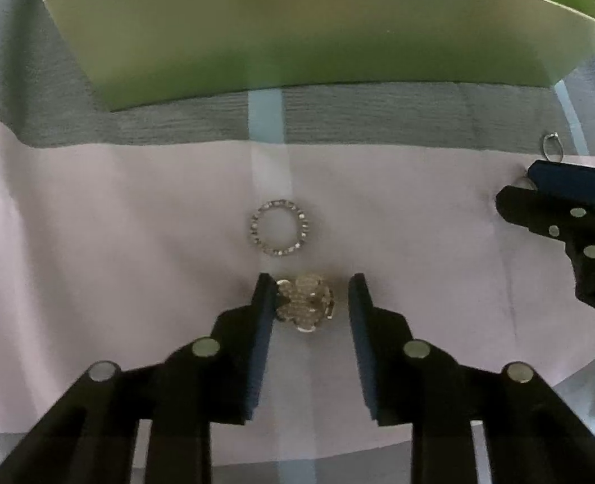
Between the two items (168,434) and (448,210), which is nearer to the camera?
(168,434)

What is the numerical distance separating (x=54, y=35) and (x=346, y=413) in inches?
9.38

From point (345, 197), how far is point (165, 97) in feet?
0.29

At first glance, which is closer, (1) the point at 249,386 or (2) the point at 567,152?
(1) the point at 249,386

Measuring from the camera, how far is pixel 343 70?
137 mm

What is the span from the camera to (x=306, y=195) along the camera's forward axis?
0.452 ft

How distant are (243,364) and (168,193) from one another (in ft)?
0.27

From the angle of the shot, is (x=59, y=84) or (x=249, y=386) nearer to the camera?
(x=249, y=386)

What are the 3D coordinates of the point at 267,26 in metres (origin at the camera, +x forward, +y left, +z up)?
(0.102, 0.011, 0.073)

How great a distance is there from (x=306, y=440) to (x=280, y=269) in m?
0.07

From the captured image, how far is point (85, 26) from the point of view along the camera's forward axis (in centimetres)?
7.9

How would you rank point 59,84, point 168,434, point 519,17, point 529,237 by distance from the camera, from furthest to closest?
point 529,237, point 59,84, point 519,17, point 168,434

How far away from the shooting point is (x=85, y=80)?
131 millimetres

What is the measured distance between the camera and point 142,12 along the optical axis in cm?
8.2

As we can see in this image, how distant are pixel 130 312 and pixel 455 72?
187 mm

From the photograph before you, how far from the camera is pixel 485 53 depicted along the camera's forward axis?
0.13 meters

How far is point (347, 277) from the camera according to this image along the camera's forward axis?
0.14 meters

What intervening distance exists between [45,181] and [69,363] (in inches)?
3.07

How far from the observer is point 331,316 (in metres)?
0.13

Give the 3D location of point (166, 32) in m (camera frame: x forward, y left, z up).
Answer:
(0.094, 0.045, 0.068)

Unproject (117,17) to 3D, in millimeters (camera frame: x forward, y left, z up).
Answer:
(80, 58, 67)

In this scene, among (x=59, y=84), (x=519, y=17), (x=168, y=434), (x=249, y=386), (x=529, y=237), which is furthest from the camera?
(x=529, y=237)

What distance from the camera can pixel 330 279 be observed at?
0.439 feet
